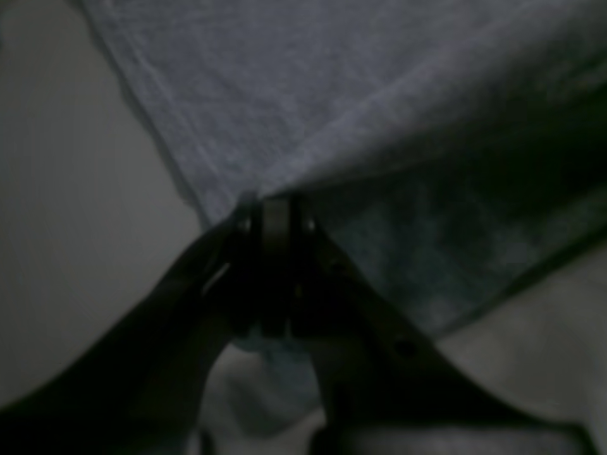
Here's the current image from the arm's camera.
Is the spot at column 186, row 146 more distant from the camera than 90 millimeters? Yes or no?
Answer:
yes
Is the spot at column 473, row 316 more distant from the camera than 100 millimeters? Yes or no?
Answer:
yes
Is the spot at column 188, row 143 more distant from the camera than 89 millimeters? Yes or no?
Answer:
yes
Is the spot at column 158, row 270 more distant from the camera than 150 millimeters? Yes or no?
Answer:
yes
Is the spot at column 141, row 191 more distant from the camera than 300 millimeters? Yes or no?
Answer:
no
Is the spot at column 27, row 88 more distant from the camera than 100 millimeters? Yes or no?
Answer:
yes
